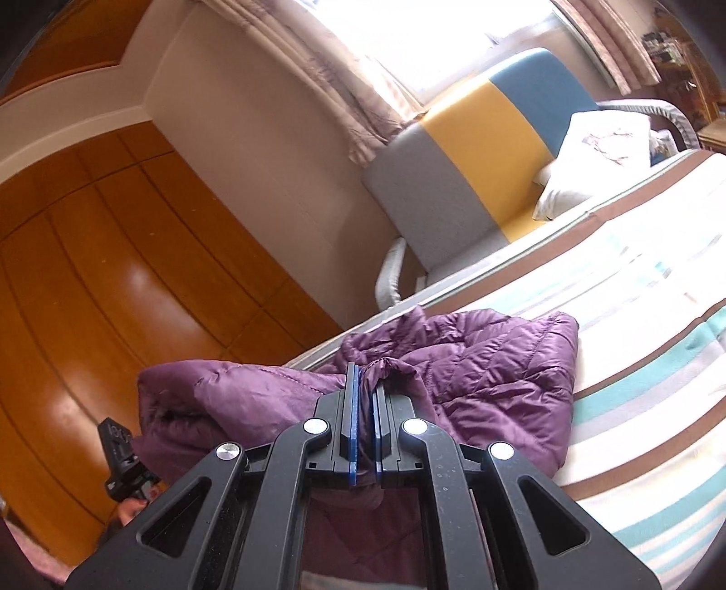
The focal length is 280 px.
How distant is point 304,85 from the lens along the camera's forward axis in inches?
40.37

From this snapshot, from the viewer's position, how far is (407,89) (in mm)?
1109

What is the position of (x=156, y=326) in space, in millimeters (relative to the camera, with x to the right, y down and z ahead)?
(-1007, 115, 1093)

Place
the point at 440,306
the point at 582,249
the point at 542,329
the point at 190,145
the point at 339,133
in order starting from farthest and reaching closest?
the point at 190,145
the point at 339,133
the point at 440,306
the point at 582,249
the point at 542,329

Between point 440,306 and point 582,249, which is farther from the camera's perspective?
point 440,306

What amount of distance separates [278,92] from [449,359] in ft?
5.310

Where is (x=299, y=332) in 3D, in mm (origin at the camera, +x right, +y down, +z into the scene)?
(-406, 189, 1767)

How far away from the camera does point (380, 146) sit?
46.51 inches

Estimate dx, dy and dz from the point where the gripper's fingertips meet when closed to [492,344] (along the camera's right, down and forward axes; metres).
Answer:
(0.127, 0.004, 0.124)

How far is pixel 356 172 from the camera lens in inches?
54.08

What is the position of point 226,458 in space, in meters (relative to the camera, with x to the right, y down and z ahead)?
(-0.037, 0.042, 0.061)

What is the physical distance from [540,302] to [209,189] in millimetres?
2002

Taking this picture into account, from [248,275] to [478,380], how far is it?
5.423 ft

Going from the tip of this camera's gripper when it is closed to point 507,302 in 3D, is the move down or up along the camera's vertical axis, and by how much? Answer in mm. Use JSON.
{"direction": "up", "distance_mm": 37}

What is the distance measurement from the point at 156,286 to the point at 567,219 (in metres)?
1.611

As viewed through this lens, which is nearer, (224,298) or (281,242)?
(224,298)

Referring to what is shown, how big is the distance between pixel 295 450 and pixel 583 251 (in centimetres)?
39.4

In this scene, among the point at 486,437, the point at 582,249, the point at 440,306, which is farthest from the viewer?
the point at 440,306

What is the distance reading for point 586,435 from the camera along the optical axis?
0.467ft

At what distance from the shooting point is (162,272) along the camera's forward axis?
1.211 metres

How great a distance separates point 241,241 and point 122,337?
992 mm

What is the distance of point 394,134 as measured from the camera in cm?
112.7

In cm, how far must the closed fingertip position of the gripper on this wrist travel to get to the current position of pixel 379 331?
33.2

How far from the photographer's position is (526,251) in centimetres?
38.6

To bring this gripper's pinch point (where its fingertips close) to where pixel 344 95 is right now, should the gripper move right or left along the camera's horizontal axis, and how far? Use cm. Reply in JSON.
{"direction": "left", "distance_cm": 9.0}

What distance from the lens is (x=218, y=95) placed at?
1.219 metres

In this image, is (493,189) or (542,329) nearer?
(542,329)
